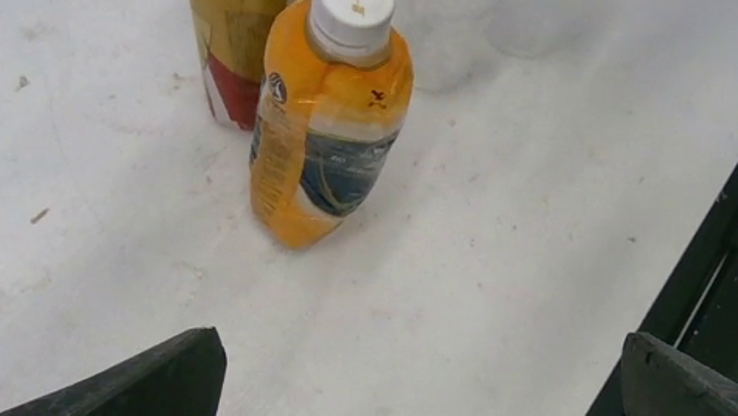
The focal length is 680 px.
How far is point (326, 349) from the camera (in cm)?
41.8
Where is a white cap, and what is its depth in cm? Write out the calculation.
Pixel: (352, 5)
Endpoints: (312, 5), (391, 15)
Span in the image = sqrt((391 - 312)^2 + (15 - 5)^2) = 80 px
Real span: about 2.8 cm
Distance from the camera = focal length * real span / span in the image = 680 * 2.8 / 80 = 23.8 cm
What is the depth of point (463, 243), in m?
0.461
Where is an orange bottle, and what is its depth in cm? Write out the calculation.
Pixel: (333, 102)
Endpoints: (262, 95), (404, 115)
Span in the image = sqrt((404 - 262)^2 + (115 - 95)^2) = 143 px
Real span: about 6.0 cm
Distance from the camera = focal length * real span / span in the image = 680 * 6.0 / 143 = 28.5 cm
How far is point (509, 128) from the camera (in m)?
0.497
